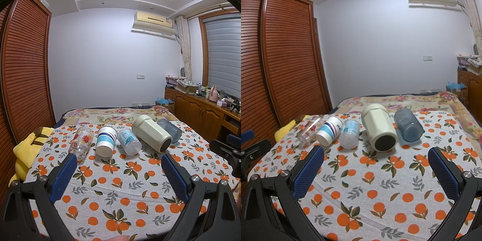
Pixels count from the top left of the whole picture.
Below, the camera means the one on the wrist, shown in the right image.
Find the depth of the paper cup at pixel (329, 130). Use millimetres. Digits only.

359

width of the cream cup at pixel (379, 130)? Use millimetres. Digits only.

71

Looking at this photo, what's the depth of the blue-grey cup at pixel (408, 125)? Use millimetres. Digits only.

323

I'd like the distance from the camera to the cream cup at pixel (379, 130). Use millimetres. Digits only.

296

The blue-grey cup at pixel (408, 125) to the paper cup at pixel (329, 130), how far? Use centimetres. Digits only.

22.9

